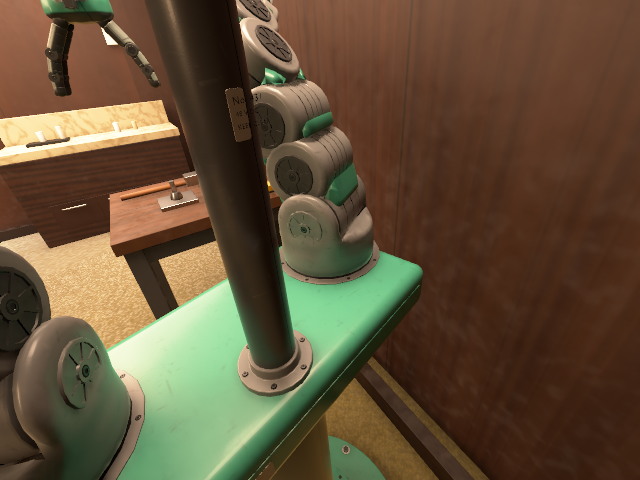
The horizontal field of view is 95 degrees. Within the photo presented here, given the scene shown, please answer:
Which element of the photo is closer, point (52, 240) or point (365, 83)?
point (365, 83)

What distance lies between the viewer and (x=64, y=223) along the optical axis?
2.410 m

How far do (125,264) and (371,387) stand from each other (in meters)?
1.957

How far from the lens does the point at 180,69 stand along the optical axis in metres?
0.172

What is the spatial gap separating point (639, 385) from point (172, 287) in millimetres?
2031

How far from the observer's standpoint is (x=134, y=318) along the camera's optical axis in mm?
1659

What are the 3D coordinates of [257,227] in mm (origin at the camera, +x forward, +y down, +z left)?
(233, -10, 50)

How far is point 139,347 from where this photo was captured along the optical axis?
381mm

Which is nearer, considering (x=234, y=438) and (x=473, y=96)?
(x=234, y=438)

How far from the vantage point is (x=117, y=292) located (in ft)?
6.142

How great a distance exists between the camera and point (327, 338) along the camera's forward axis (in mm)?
372

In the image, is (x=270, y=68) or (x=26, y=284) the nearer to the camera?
(x=26, y=284)

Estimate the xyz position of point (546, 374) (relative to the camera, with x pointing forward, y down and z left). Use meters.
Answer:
(0.641, 0.295, -0.497)

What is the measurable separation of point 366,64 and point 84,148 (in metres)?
2.485

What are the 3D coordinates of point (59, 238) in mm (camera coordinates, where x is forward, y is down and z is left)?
(2440, -13, 2175)

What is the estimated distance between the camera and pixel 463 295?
0.764 meters

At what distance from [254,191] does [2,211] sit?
364.7cm

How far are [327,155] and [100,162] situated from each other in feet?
8.924

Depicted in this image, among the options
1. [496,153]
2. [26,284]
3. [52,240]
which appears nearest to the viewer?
[26,284]

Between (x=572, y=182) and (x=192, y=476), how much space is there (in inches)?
25.78

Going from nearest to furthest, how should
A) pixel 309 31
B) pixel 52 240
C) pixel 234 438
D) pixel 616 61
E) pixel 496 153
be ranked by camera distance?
pixel 234 438 → pixel 616 61 → pixel 496 153 → pixel 309 31 → pixel 52 240

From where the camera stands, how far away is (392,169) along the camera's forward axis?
83.0 centimetres

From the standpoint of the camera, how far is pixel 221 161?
0.200 meters
